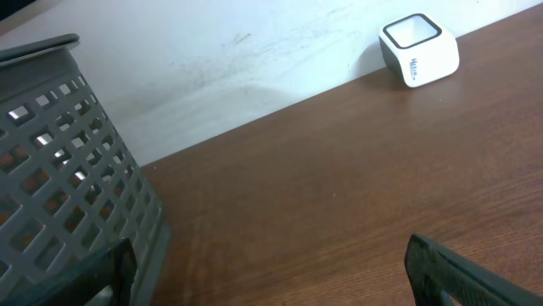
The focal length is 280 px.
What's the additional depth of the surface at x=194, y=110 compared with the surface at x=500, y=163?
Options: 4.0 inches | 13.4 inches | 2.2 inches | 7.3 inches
13.4 inches
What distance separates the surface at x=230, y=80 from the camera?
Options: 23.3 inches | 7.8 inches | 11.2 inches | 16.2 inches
23.3 inches
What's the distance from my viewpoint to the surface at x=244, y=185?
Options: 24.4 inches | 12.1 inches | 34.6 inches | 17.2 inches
17.2 inches
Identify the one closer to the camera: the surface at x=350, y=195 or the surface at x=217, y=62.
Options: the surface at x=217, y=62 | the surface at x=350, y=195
the surface at x=350, y=195
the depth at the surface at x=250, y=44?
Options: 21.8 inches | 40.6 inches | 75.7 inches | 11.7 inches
21.8 inches
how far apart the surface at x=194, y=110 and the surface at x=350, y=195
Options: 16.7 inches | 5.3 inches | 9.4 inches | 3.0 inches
16.7 inches
